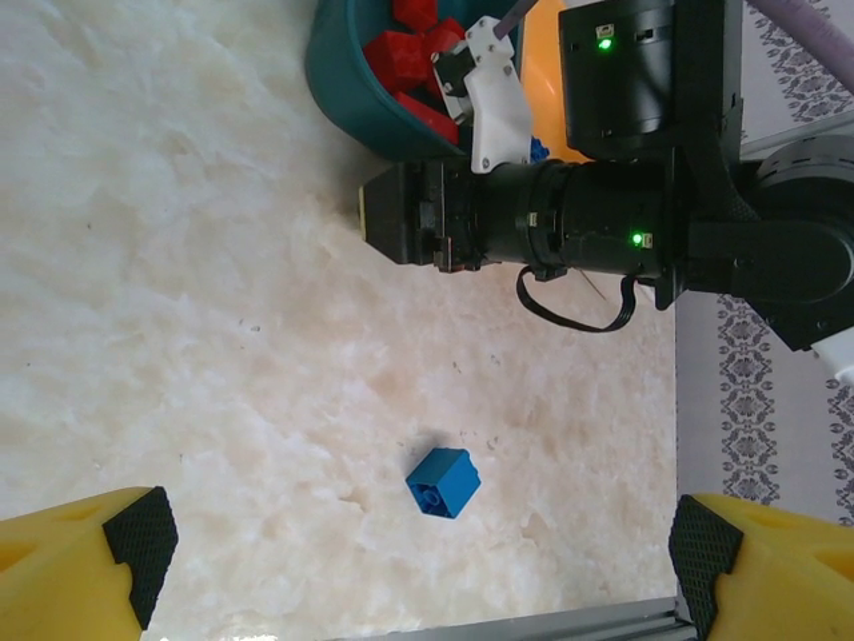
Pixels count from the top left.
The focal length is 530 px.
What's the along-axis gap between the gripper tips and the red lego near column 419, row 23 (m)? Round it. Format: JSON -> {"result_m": 0.42}
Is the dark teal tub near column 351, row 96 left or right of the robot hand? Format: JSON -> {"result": "left"}
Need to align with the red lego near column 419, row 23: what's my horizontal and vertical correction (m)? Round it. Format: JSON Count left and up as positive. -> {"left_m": 0.00, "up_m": 0.11}
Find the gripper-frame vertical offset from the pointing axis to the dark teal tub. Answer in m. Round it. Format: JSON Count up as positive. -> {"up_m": 0.06}
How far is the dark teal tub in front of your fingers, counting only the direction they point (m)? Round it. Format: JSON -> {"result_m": 0.29}
